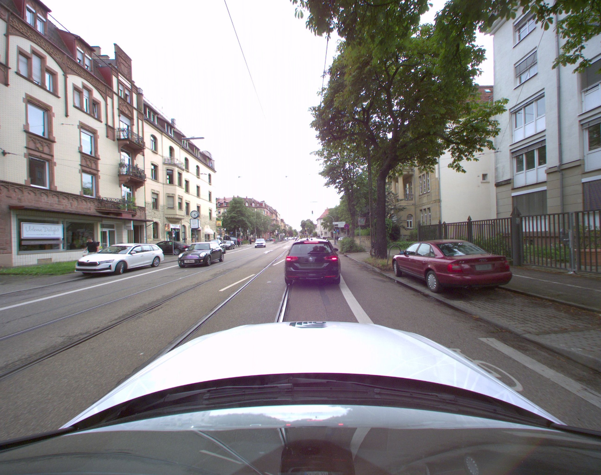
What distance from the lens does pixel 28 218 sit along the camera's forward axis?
49.2 ft

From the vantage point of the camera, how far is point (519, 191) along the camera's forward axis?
1484cm

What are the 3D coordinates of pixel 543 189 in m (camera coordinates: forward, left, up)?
(13.39, -14.20, 2.74)

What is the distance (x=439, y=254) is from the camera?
623cm

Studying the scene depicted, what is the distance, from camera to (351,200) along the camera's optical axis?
73.8 ft

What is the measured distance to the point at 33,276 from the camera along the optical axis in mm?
10290

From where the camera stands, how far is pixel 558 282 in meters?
6.10

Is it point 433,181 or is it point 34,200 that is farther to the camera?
point 433,181

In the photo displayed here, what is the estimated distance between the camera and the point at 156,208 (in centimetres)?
2753

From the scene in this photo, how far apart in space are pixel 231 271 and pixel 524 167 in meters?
19.3

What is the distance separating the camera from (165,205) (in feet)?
93.9

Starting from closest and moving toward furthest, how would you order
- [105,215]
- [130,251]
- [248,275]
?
[248,275]
[130,251]
[105,215]

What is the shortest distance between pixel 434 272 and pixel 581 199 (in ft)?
40.3

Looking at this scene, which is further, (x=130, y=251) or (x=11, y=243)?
(x=11, y=243)

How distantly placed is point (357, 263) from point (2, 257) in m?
20.8

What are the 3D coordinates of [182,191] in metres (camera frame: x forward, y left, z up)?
(31.23, 17.00, 6.07)

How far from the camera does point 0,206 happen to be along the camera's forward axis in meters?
13.1

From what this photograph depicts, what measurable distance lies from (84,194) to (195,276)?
1749cm

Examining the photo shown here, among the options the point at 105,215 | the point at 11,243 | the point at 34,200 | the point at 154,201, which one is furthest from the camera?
the point at 154,201

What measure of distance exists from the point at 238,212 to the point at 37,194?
4806cm

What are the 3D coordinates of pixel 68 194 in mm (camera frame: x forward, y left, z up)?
(16867, 17752, 3059)

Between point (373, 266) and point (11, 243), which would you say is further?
point (11, 243)

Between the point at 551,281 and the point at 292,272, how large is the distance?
7239mm
